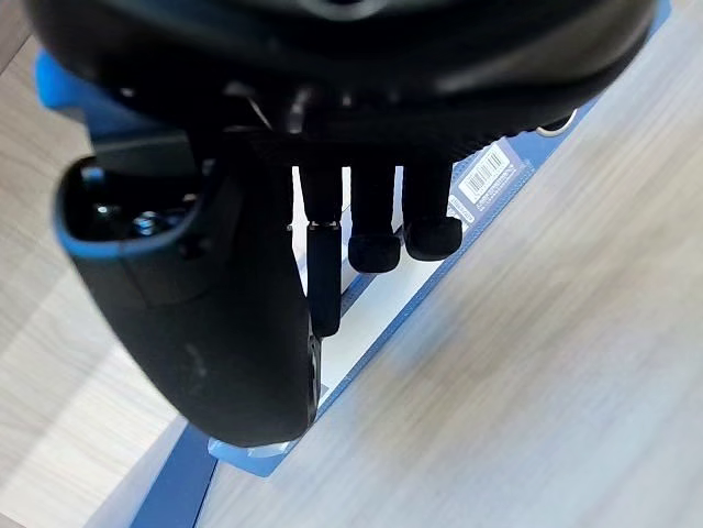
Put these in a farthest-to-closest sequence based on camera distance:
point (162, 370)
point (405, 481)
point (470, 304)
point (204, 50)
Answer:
1. point (470, 304)
2. point (405, 481)
3. point (162, 370)
4. point (204, 50)

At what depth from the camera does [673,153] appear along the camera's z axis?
0.12 m

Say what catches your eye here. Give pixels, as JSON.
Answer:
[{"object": "blue folder", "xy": [385, 297]}]

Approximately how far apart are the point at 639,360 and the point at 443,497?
6.4cm

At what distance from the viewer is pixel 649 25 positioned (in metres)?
0.05

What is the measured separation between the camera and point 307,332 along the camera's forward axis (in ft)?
0.28

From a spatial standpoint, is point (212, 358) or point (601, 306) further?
point (601, 306)

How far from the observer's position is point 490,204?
183 mm

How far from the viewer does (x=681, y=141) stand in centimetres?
11.6

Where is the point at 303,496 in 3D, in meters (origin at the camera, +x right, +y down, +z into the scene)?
(-0.023, 0.099, 0.144)

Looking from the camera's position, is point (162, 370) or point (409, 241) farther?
point (409, 241)

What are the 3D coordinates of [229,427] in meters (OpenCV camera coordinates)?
(-0.030, 0.037, 0.077)

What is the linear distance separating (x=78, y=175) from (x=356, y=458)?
0.430 feet

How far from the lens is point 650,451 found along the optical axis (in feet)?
0.21

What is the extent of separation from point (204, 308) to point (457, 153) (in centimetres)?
6.4

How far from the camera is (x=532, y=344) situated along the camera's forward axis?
0.11 metres

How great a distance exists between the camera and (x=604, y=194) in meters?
0.13

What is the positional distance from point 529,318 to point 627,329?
31 mm
